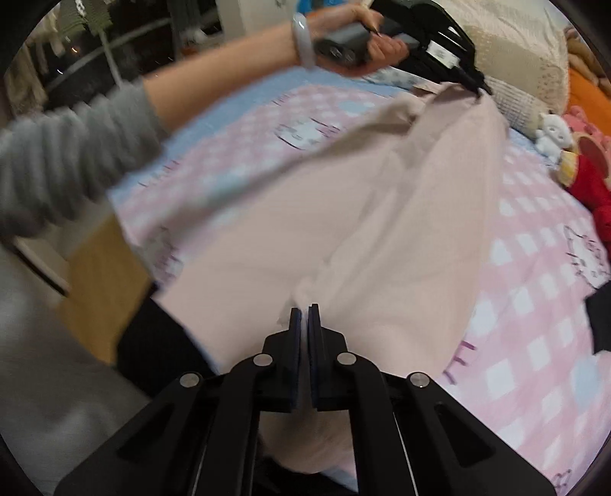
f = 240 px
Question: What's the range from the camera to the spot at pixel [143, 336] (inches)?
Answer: approximately 11.5 in

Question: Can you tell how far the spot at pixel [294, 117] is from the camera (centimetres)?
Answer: approximately 58.0 cm

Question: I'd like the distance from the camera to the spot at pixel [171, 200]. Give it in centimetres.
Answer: approximately 42.3 cm

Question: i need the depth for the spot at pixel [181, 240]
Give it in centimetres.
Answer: approximately 34.7 cm

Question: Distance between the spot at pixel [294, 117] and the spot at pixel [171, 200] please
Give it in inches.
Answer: approximately 15.8 in

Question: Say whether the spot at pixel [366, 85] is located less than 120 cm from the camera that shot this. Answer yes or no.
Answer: yes

